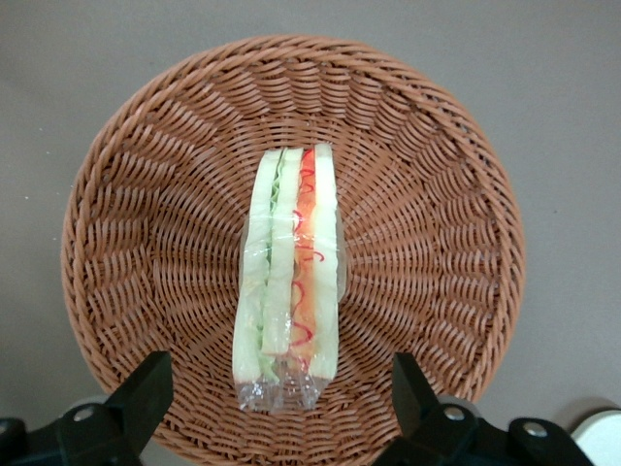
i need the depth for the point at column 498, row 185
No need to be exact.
23 cm
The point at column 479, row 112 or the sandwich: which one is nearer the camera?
The sandwich
